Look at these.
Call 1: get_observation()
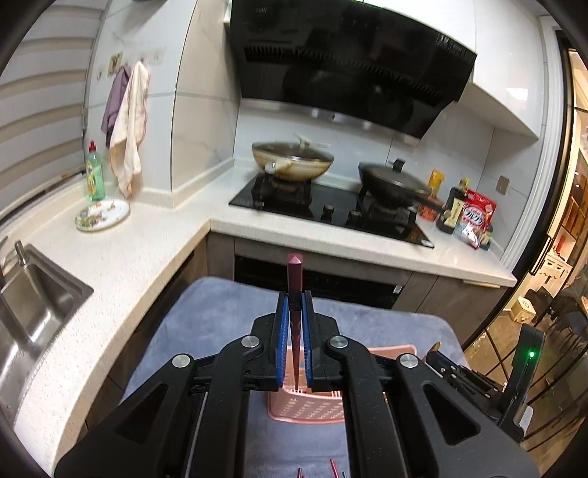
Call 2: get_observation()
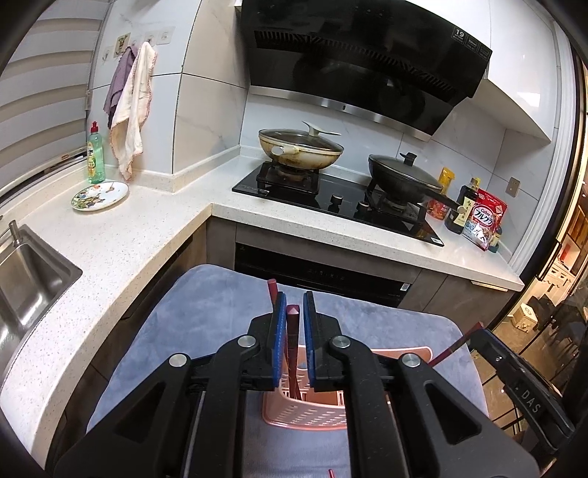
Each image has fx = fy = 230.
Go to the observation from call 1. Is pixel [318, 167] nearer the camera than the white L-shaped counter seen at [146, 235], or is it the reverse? The white L-shaped counter seen at [146, 235] is the nearer one.
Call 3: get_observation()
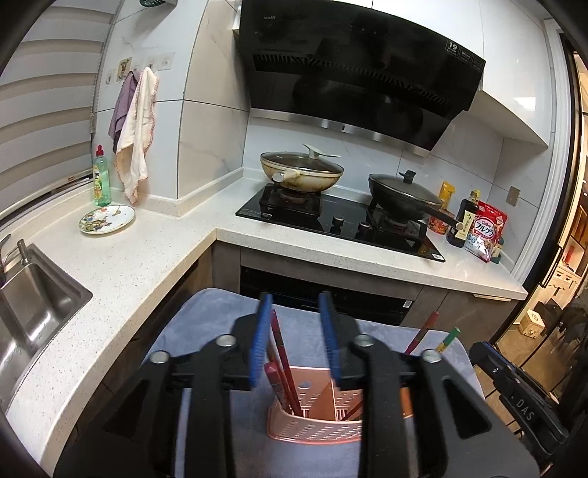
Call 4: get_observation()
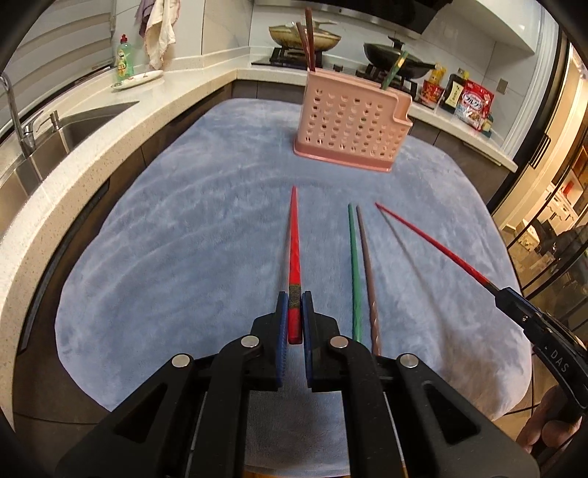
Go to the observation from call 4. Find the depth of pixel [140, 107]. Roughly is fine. Estimated at 33 centimeters.
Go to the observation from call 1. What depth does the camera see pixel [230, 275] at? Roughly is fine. Roughly 75 centimeters from the viewpoint.
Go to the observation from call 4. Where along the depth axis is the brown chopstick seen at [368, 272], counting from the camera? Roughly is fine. About 24 centimeters.
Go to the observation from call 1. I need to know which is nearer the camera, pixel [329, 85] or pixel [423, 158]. Pixel [329, 85] is nearer.
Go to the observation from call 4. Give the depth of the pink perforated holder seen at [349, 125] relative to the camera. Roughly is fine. Depth: 31 centimeters.
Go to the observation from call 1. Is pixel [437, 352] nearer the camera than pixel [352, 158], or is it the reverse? Pixel [437, 352] is closer to the camera.
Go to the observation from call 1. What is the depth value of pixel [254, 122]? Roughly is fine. Estimated at 101 centimeters.
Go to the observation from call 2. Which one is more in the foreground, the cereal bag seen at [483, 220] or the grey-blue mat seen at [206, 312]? Pretty sure it's the grey-blue mat.
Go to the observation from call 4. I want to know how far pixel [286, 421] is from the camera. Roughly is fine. Its depth is about 14 centimeters.
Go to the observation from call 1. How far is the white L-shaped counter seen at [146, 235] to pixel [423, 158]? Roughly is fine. Around 125 centimeters.
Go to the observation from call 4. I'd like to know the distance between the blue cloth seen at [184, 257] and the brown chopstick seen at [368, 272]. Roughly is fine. Looks like 19 centimeters.
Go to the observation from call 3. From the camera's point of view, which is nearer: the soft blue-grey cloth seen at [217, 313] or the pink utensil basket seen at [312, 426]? It's the pink utensil basket.
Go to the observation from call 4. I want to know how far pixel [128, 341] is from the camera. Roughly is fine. Approximately 15 centimeters.
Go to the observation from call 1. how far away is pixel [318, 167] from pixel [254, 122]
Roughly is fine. approx 50 centimeters
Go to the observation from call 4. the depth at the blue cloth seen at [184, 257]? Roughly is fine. Estimated at 21 centimeters.
